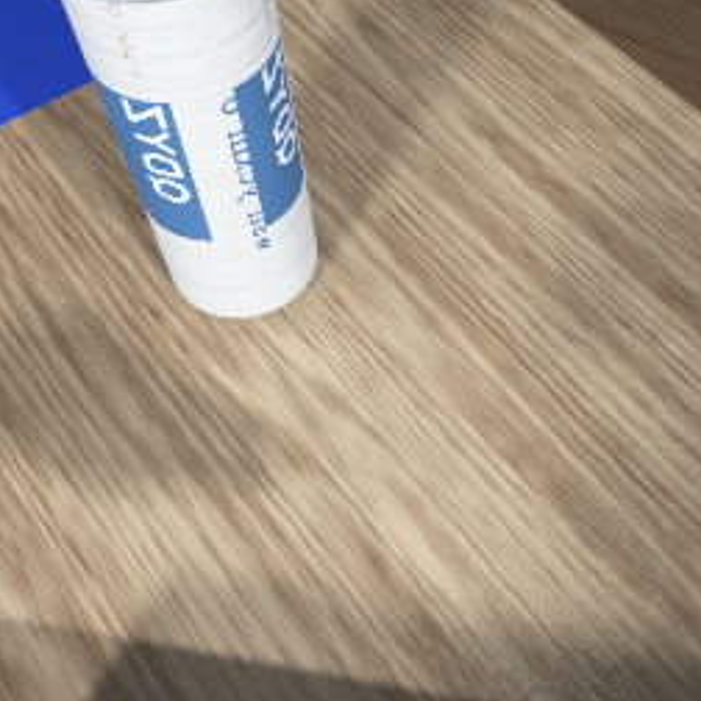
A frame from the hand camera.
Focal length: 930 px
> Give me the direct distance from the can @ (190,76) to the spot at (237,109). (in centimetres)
1.8 centimetres
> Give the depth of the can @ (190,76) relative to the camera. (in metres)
0.242 metres
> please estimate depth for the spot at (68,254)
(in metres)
0.356 metres
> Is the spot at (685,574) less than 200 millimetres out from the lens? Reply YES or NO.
NO
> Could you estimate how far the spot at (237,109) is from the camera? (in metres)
0.256 metres
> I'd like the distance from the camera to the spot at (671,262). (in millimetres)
332 millimetres
